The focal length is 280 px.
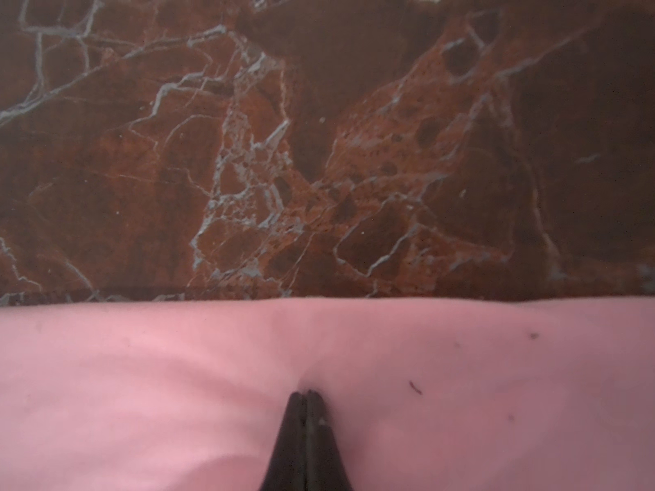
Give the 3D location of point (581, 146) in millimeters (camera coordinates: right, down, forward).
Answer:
(76, -28, 92)

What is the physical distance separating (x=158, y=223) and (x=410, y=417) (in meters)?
0.117

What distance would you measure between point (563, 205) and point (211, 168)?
12.2 centimetres

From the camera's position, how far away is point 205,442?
0.322ft

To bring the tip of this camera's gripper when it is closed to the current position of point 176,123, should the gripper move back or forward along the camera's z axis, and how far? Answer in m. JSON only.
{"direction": "forward", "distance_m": 0.020}

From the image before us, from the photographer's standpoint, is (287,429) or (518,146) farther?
(518,146)

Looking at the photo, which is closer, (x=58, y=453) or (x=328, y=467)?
(x=328, y=467)

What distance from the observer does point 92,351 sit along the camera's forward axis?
10.9cm

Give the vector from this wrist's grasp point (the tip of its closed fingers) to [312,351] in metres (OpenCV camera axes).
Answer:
(0.005, -0.016, 0.003)

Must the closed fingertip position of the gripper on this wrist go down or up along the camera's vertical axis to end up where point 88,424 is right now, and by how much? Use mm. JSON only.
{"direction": "down", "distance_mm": 18}

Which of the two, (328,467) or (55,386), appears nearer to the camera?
(328,467)

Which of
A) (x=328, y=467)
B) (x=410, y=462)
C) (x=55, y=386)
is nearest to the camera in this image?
(x=328, y=467)

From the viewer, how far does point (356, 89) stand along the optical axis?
0.103 m

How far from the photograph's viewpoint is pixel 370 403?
0.092 metres

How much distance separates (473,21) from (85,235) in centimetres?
17.4

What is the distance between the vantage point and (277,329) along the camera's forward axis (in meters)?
0.100

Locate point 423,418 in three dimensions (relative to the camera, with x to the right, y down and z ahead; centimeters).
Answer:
(2.9, 5.1, 8.9)

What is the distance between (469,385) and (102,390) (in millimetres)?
138

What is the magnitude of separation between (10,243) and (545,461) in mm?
230

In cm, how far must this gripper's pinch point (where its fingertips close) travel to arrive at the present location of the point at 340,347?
2.3

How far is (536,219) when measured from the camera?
3.64 inches

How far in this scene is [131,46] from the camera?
119 millimetres

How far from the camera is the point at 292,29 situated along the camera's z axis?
0.108 m

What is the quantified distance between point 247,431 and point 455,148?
11.7 centimetres

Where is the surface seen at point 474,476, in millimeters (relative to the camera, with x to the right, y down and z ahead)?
(43, 64, 85)

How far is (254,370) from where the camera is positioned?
9.9 centimetres

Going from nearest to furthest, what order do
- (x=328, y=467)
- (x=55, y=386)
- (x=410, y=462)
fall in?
(x=328, y=467)
(x=410, y=462)
(x=55, y=386)
